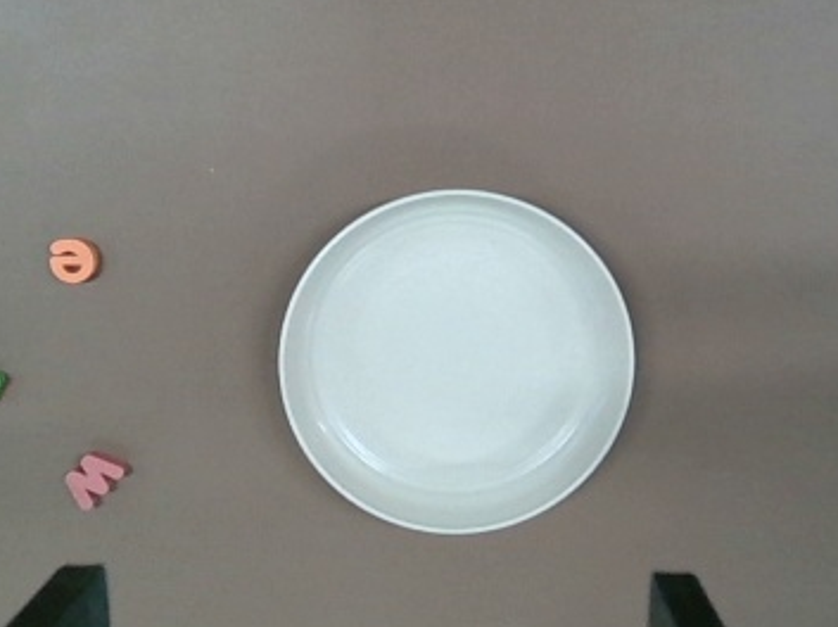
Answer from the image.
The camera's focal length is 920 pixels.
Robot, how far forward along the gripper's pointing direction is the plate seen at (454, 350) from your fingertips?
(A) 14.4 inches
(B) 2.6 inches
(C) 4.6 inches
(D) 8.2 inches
A

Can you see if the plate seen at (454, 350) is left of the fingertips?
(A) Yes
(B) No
B

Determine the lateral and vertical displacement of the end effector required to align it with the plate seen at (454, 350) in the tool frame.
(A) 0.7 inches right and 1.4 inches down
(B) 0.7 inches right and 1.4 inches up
A

